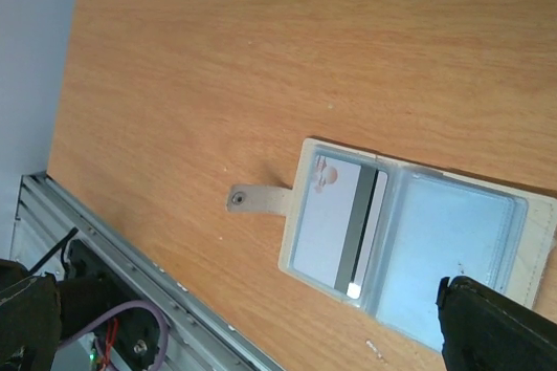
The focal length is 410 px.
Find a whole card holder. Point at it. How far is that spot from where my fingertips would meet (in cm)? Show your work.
Where the fingertips would meet: pixel (247, 298), depth ≈ 9.5 cm
Whole card holder: pixel (379, 225), depth ≈ 25.8 cm
Forward = object depth − fingertip depth = 25.8 − 9.5 = 16.3 cm
Right of the fingertips ≈ 8.4 cm
Down from the fingertips ≈ 1.2 cm
Total distance = √(forward² + right² + down²) = √(16.3² + 8.4² + 1.2²) = 18.4 cm
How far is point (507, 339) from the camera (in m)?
0.07
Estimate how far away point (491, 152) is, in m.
0.22
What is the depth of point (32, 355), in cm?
8.5
